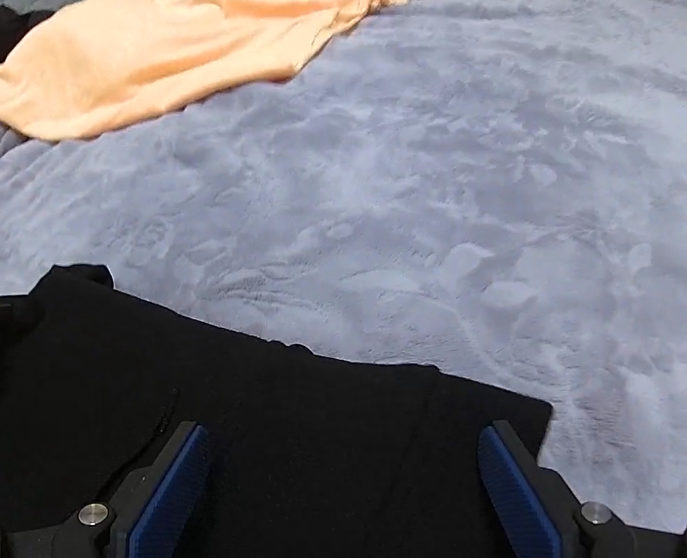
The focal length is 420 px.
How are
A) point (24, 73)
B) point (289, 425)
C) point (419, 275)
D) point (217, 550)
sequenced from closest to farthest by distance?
point (217, 550) < point (289, 425) < point (419, 275) < point (24, 73)

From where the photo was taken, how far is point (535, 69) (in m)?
0.37

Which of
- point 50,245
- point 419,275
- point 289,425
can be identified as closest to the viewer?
point 289,425

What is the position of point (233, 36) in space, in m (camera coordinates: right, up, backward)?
(-0.153, 0.348, -0.517)

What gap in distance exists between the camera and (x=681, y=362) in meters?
0.16

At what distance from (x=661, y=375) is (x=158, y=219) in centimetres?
34.5

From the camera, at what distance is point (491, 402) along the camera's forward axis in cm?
13.1

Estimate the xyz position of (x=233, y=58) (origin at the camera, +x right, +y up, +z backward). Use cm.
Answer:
(-13.4, 27.7, -46.3)

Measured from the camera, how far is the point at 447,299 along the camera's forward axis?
0.21 metres

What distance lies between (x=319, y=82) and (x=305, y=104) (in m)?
0.04

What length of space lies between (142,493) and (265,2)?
0.67 meters

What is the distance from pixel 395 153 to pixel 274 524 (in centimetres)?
26.8

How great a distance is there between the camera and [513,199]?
259 millimetres

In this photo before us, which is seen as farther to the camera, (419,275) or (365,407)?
(419,275)

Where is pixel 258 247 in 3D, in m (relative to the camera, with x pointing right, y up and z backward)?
(-0.052, 0.020, -0.260)

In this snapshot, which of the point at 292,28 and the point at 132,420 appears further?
the point at 292,28

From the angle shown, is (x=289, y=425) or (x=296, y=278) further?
(x=296, y=278)

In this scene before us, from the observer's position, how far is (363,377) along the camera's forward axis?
0.14 meters

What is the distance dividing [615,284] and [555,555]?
18.8 cm

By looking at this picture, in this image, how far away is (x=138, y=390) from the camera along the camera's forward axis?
15.3 centimetres

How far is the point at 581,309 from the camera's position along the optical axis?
19.6cm

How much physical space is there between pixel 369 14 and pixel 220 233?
47.2 cm

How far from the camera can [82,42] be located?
19.03 inches
